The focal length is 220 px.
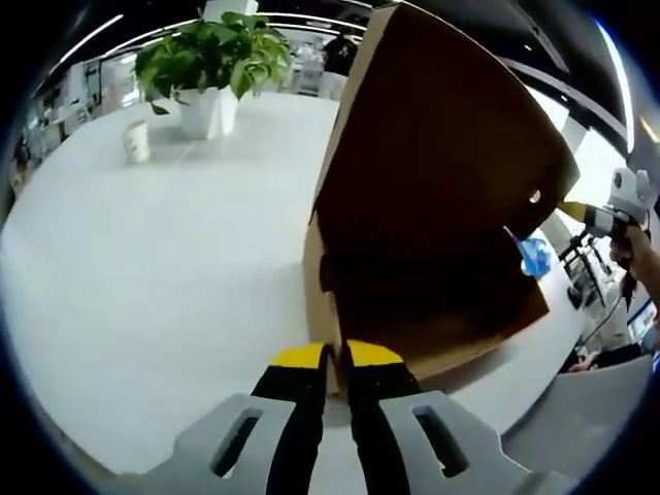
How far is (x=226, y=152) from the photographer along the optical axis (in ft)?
1.21

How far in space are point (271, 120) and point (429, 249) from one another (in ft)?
1.76

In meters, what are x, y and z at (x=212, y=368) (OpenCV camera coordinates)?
(-0.111, 0.109, 0.149)

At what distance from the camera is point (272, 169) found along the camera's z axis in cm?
35.9

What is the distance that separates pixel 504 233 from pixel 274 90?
3164 millimetres

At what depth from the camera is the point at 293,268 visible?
0.790 ft

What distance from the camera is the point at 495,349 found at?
0.23 m

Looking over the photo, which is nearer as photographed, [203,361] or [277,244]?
[203,361]

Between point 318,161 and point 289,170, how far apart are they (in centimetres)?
7.3

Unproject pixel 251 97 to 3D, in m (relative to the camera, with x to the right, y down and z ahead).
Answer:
(-0.347, -0.599, 0.679)

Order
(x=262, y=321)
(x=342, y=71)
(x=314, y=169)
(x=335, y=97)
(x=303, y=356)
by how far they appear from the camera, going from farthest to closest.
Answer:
(x=335, y=97) > (x=342, y=71) > (x=314, y=169) > (x=262, y=321) > (x=303, y=356)

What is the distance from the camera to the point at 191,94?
10.85 inches

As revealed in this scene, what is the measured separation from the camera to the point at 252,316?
7.61 inches

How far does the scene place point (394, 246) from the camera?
250mm

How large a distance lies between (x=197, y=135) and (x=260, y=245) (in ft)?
1.20

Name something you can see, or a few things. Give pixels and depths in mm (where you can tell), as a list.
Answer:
- paper cup (136, 141)
- brown cardboard shoe box (433, 206)
- potted plant (211, 62)
- white table (155, 278): 181 mm

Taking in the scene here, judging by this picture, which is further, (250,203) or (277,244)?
(250,203)

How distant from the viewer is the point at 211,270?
21.1 centimetres
